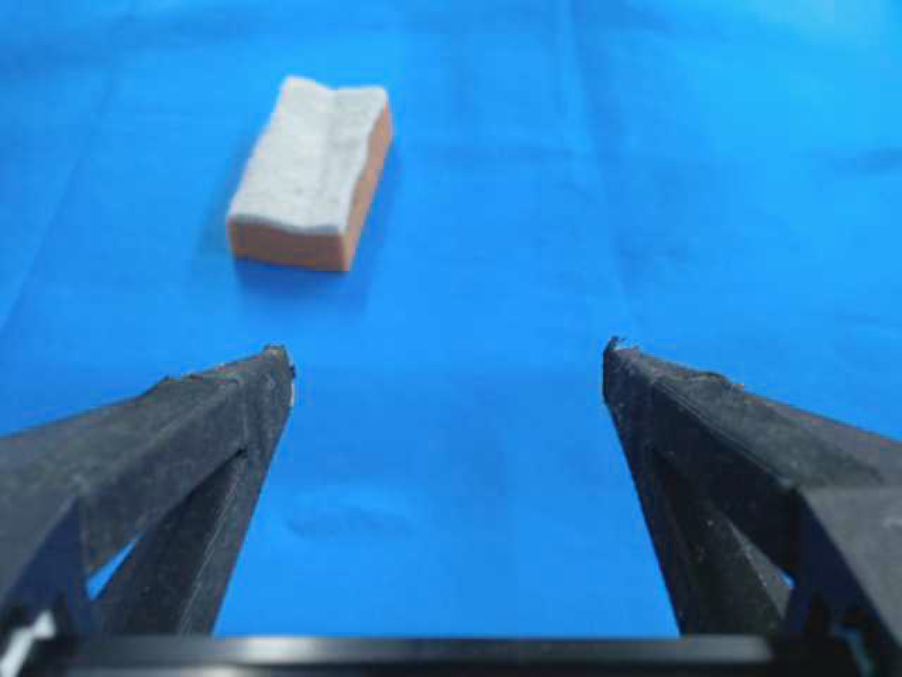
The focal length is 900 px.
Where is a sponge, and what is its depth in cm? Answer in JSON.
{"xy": [305, 191], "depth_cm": 41.0}
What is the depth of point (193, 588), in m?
0.127
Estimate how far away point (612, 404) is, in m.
0.159
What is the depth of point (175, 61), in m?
0.518
